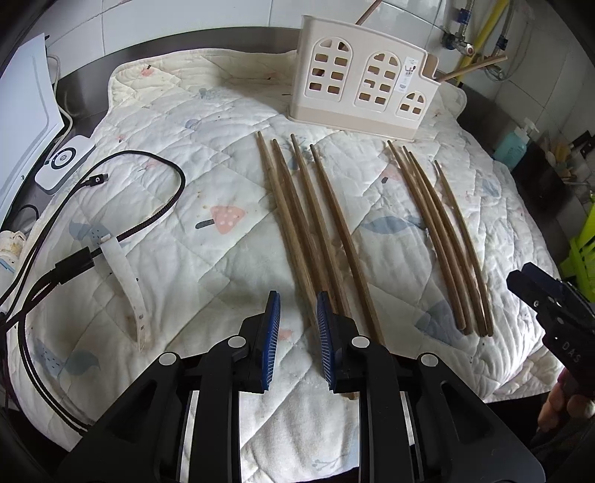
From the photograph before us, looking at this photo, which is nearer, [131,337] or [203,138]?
[131,337]

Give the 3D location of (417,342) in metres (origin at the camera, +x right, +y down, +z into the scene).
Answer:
(0.083, 0.073, 0.136)

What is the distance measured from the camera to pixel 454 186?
9.79 inches

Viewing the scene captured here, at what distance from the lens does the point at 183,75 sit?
282mm

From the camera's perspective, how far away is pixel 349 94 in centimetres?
23.1

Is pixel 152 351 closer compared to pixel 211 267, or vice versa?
pixel 152 351

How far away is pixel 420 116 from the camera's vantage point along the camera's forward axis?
258 millimetres

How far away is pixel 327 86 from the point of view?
0.734 ft

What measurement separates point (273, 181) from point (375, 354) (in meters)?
0.159

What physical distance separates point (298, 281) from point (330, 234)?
47 mm

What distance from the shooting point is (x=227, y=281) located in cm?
14.1

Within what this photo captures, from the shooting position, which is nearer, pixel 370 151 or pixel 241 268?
pixel 241 268

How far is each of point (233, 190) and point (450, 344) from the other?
0.706 feet

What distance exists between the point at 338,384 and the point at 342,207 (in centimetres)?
15.0

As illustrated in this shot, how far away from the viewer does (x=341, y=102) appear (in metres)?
0.241

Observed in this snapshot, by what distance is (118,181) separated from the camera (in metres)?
0.171

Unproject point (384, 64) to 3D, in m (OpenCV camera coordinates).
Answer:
(0.097, -0.201, 0.191)
